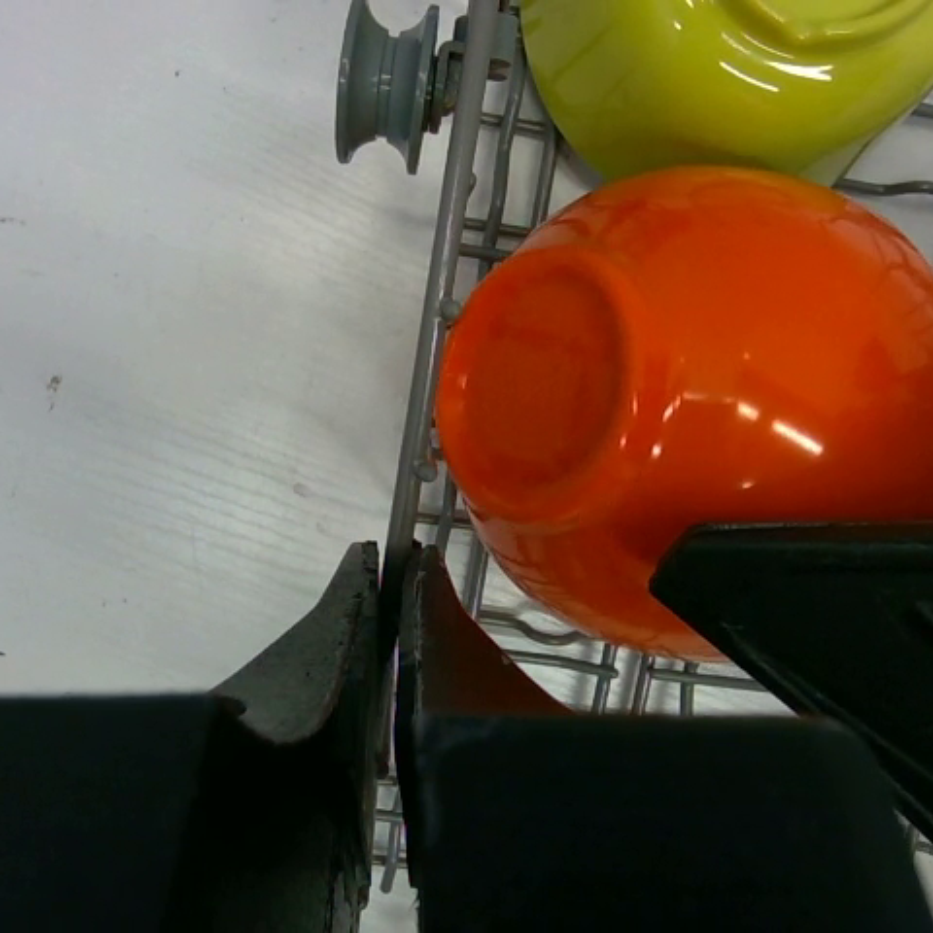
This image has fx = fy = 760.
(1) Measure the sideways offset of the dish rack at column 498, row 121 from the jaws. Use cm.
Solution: right: 2.6
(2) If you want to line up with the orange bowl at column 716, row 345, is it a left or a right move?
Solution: right
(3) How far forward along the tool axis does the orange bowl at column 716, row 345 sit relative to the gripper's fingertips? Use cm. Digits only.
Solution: 1.4
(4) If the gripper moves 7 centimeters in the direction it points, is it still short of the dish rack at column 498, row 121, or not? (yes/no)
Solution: yes
